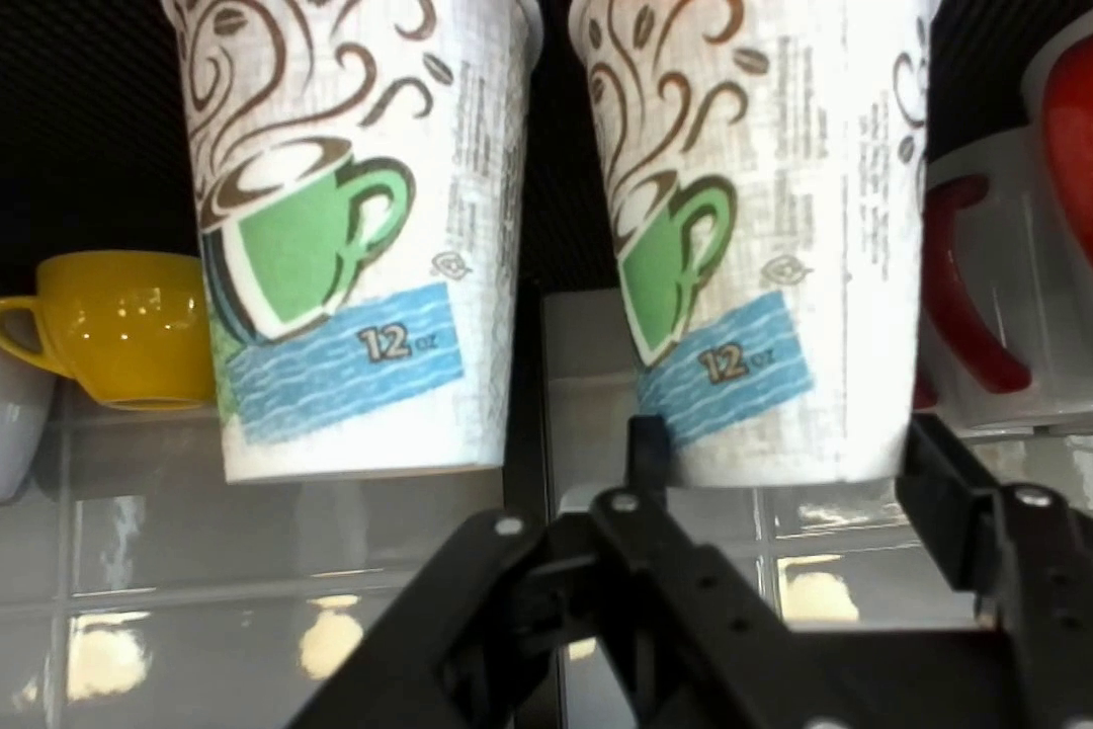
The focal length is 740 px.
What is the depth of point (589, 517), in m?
0.124
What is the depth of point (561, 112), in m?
0.228
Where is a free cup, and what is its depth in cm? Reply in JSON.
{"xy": [361, 242], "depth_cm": 14.4}
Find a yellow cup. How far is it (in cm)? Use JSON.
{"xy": [130, 329], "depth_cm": 33.1}
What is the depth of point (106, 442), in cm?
42.8
